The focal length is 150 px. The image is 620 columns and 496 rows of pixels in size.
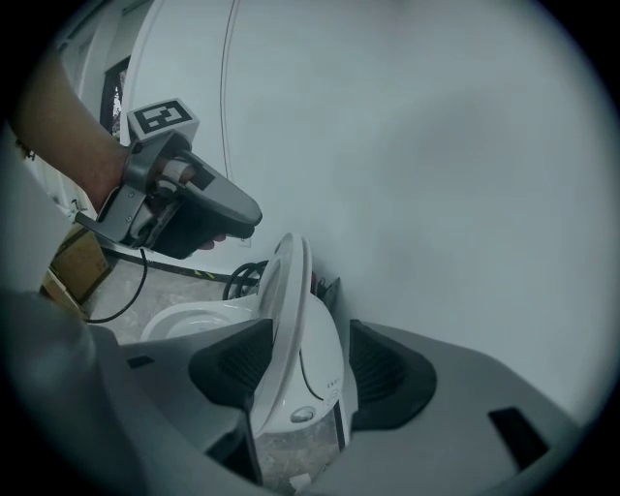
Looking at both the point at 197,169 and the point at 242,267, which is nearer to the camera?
the point at 197,169

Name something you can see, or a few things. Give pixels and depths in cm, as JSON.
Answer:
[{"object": "toilet", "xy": [185, 325], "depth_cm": 43.0}]

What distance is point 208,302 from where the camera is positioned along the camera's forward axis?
0.49 metres

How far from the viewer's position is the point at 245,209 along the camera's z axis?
0.446 ft

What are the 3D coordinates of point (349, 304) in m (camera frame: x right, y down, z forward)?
(0.184, 0.267, 0.669)

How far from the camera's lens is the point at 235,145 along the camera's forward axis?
0.58 m

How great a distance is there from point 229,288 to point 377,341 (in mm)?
1055

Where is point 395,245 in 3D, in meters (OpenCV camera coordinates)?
(0.267, -0.011, 0.425)

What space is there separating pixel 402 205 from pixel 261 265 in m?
0.87

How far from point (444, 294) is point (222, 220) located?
16.56 inches

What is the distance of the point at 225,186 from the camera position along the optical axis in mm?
120

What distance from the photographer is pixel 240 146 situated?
592mm

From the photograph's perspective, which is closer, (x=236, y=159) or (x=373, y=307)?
(x=373, y=307)

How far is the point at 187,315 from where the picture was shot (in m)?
0.44

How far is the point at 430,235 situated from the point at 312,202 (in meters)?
0.62

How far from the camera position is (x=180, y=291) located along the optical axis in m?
0.86

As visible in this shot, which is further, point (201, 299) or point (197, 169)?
point (201, 299)

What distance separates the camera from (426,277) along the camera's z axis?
0.30 m
